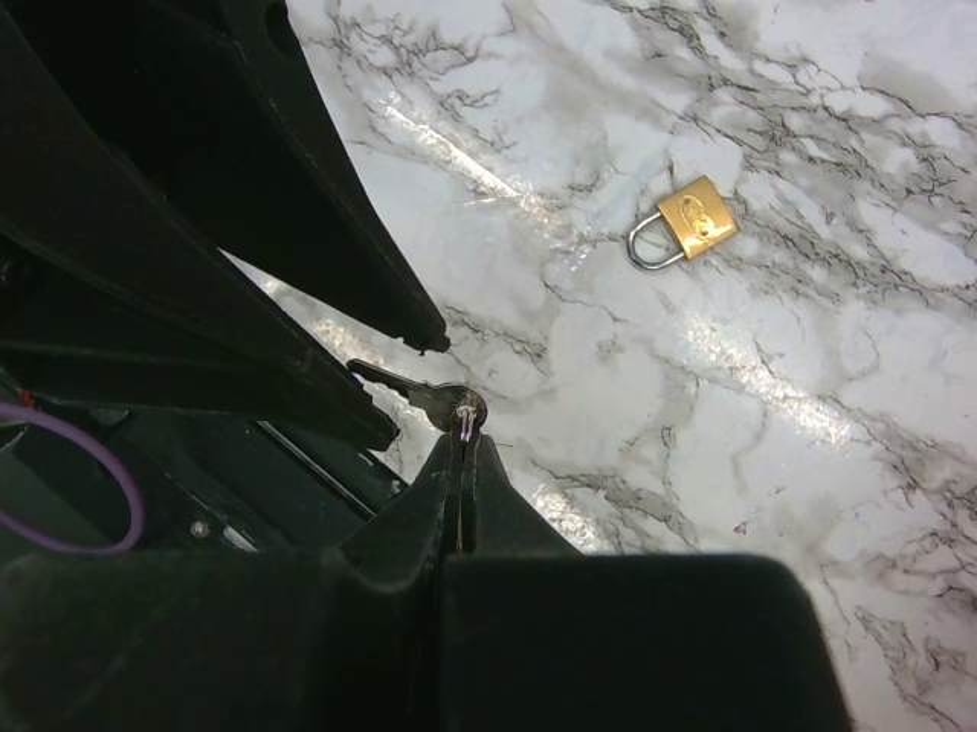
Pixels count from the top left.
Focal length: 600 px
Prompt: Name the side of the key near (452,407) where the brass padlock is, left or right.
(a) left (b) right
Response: (b) right

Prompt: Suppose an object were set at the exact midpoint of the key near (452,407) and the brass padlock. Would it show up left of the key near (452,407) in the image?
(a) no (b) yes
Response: (a) no

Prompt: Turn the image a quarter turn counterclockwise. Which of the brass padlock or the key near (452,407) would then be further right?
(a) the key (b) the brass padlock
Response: (a) the key

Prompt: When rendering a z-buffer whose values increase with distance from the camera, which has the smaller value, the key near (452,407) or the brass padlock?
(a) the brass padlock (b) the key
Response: (b) the key

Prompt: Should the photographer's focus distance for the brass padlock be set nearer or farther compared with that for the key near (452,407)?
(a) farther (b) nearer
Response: (a) farther

